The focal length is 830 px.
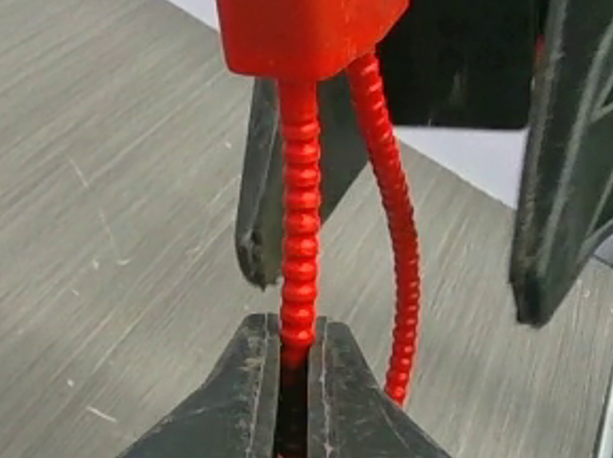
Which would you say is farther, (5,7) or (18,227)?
(5,7)

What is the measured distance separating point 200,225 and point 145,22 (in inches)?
9.24

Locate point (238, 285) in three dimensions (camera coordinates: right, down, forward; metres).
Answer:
(-0.044, 0.036, 0.538)

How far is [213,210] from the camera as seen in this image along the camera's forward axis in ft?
1.89

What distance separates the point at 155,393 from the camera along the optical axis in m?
0.46

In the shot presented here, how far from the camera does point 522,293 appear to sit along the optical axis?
0.434ft

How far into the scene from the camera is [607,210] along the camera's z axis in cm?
15.9

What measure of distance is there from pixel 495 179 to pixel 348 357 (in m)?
0.62

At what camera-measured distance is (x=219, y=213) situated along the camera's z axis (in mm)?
577

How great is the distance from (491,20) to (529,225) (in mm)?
77

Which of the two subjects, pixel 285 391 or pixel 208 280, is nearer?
pixel 285 391

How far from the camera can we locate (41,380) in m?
0.44

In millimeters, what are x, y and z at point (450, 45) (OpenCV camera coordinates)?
(34, -44, 199)

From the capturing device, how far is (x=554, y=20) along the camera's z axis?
0.14 metres

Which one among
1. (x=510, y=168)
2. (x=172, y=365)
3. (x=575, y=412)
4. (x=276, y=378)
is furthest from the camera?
(x=510, y=168)

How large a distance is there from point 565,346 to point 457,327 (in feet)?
0.30

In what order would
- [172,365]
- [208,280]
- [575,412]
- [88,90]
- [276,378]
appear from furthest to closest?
[88,90], [575,412], [208,280], [172,365], [276,378]

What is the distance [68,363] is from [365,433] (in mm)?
391

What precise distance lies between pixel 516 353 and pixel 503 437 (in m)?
0.08

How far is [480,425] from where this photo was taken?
52.8 centimetres

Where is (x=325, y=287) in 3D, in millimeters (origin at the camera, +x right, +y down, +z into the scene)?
(13, 40, 564)

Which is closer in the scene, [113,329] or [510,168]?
[113,329]

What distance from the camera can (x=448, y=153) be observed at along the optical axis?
0.72 m
